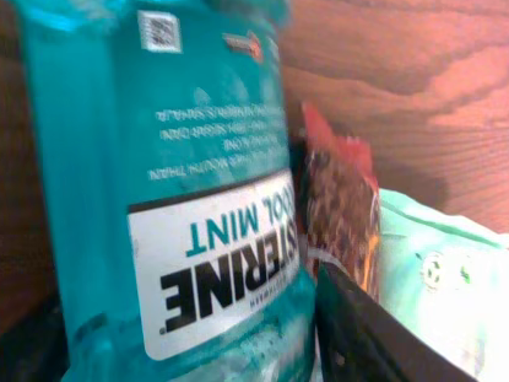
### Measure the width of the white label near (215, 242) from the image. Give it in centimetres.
I'd estimate 2.2 centimetres.

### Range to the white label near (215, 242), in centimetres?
The camera is 6.7 centimetres from the white label near (215, 242).

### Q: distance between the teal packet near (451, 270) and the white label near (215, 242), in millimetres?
About 119 millimetres apart.

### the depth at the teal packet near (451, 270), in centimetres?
I'd say 14.2 centimetres.

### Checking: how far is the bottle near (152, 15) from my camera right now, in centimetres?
Maybe 6.4 centimetres.

